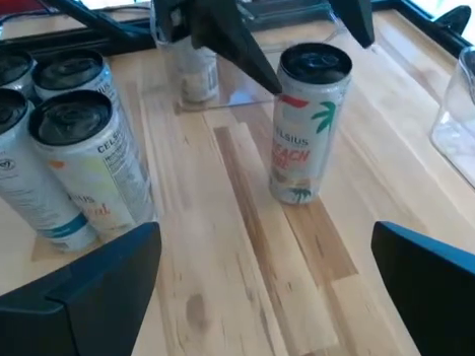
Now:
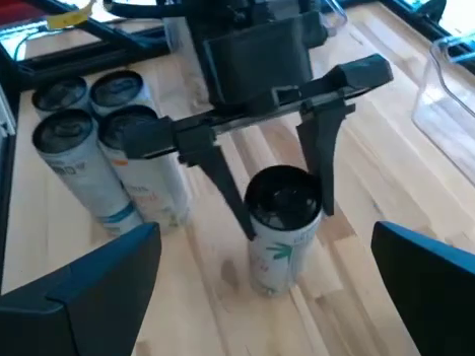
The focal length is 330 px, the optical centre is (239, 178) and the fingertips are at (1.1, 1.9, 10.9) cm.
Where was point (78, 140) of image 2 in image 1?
[2, 129]
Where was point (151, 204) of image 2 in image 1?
[103, 219]
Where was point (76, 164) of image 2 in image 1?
out of view
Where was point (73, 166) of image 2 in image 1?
out of view
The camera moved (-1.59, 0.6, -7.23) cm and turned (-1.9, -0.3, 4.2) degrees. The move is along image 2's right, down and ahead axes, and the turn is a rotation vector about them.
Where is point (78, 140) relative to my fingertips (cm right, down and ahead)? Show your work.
Match in image 1: (2, 129)
Lens distortion: small
Without the rotation = (2, 129) rotated by (1.9, 0.3, -4.2) degrees = (0, 135)
Parallax in x = 0 − 78 = -78 px
Pixels from centre = 0 − 239 = -239 px
Depth = (focal length × move right − pixels from centre × move ahead) / parallax = (330 × (-1.59) − (-239) × (-7.23)) / (-78) = (-524.7 − 1727.97) / (-78) = -2252.67 / (-78) = 28.9 cm
Right of the camera ≈ -14.3 cm
Down from the camera ≈ -3.4 cm
From the fingertips = (right, down, depth) − fingertips = (-14.3, -3.4, 28.9) − (1.1, 1.9, 10.9) = (-15.4, -5.3, 18.0) cm
If I closed now, would that point be between the fingertips? no
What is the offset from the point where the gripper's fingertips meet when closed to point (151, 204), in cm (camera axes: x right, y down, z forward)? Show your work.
Match in image 1: (103, 219)
Lens distortion: small
Without the rotation = (103, 219) rotated by (1.9, 0.3, -4.2) degrees = (109, 218)
Parallax in x = 109 − 151 = -42 px
Pixels from centre = 109 − 239 = -130 px
Depth = (focal length × move right − pixels from centre × move ahead) / parallax = (330 × (-1.59) − (-130) × (-7.23)) / (-42) = (-524.7 − 939.9) / (-42) = -1464.6 / (-42) = 34.9 cm
Right of the camera = (x − centre x) × depth / focal length = (151 − 239) × 34.9 / 330 = -9.3 cm
Down from the camera = (y − centre y) × depth / focal length = (204 − 178) × 34.9 / 330 = 2.7 cm
From the fingertips = (right, down, depth) − fingertips = (-9.3, 2.7, 34.9) − (1.1, 1.9, 10.9) = (-10.4, 0.8, 24.0) cm
If I closed now, would that point be between the fingertips? no
